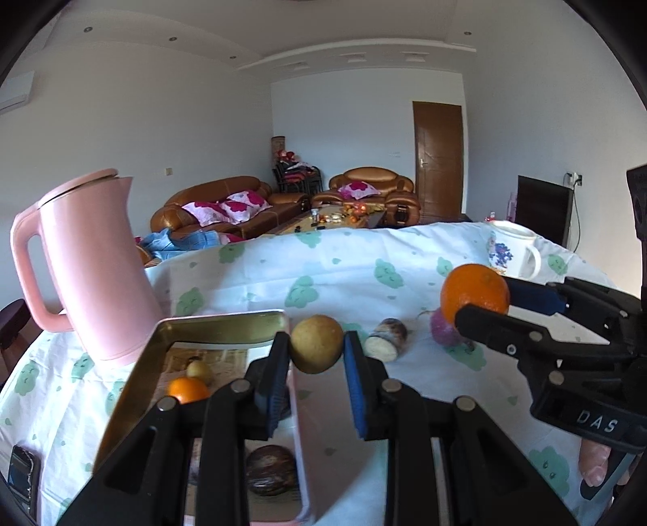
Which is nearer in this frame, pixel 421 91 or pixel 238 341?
pixel 238 341

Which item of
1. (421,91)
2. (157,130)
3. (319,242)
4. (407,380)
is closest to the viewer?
(407,380)

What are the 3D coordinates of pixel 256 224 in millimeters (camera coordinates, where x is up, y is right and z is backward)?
(552, -629, -2521)

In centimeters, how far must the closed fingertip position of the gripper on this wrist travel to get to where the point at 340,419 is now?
9.9

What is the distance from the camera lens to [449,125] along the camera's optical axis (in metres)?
3.182

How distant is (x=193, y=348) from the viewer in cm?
25.0

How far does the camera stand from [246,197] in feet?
9.482

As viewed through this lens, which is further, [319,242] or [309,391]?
[319,242]

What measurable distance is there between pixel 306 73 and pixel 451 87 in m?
2.609

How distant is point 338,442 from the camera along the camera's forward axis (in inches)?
6.30

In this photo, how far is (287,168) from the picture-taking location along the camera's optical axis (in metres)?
3.970

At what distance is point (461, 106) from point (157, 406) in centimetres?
484.0

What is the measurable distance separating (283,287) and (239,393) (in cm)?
30.0

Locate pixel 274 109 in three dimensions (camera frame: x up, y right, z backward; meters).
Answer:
(3.224, -0.812, -3.919)

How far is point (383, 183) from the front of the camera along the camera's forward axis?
3.528 m

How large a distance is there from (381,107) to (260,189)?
250.8 centimetres

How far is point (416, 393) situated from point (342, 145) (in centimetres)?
450.9

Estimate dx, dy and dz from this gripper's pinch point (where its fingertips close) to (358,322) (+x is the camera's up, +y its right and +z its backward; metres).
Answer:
(-0.022, 0.052, -0.167)

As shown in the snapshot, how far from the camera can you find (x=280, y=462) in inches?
4.78

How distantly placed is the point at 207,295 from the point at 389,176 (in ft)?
12.484

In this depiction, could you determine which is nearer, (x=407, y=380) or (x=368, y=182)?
(x=407, y=380)

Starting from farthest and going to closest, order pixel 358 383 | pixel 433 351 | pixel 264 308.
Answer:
1. pixel 264 308
2. pixel 433 351
3. pixel 358 383

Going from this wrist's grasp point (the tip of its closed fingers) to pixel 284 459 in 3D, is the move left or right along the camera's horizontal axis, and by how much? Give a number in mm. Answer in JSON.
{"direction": "left", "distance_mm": 20}

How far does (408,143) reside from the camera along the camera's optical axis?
11.673 ft

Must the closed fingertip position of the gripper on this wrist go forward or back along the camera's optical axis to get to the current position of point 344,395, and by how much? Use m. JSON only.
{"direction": "forward", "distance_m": 0.073}

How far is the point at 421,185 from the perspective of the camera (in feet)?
12.511

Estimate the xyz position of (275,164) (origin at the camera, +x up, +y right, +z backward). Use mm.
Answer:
(2042, -746, -4138)
